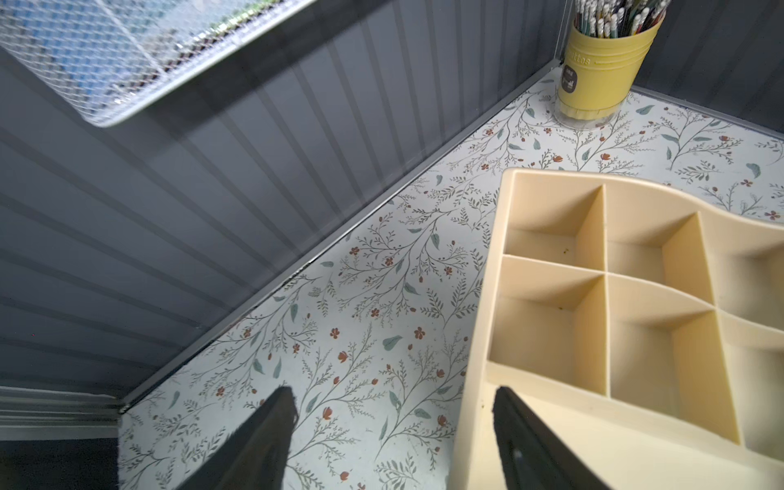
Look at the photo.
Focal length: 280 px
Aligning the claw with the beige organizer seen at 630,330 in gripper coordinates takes 5.6 inches to the right and 1.1 inches down.
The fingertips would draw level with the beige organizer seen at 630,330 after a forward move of 2.4 inches.
